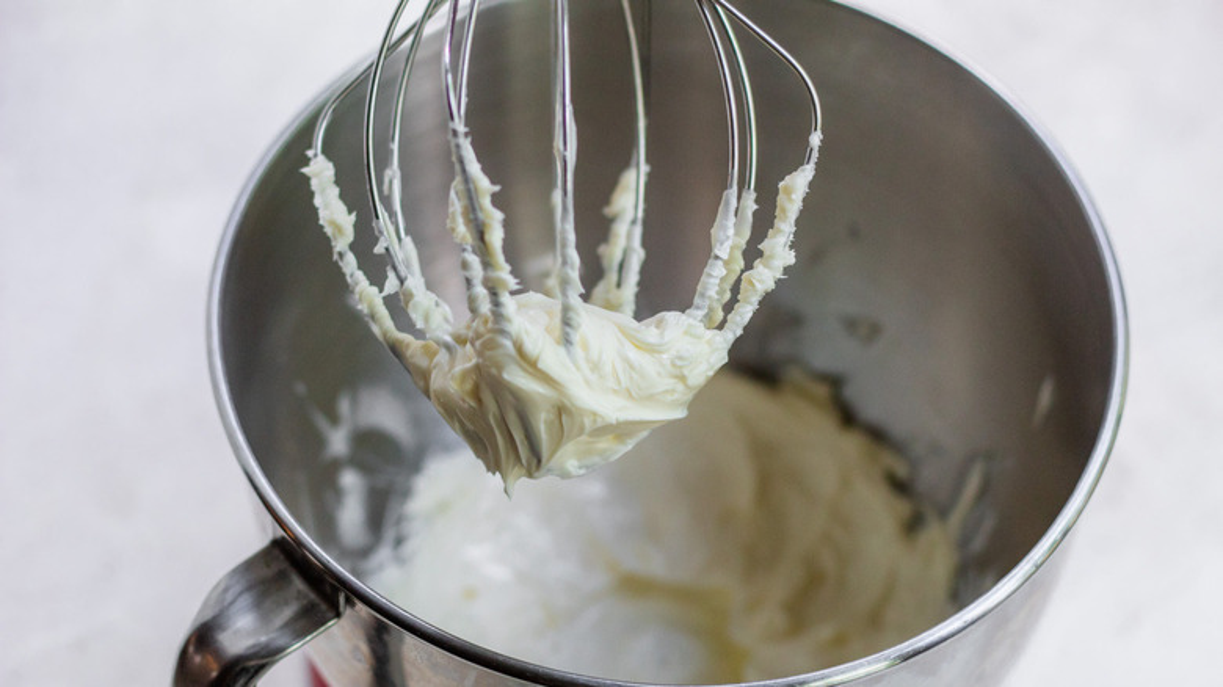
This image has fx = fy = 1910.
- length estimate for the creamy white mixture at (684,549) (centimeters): 15.8
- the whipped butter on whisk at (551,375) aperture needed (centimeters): 7.1
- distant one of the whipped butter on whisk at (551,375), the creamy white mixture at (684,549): creamy white mixture
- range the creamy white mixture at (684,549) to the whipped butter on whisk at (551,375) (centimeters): 14.0
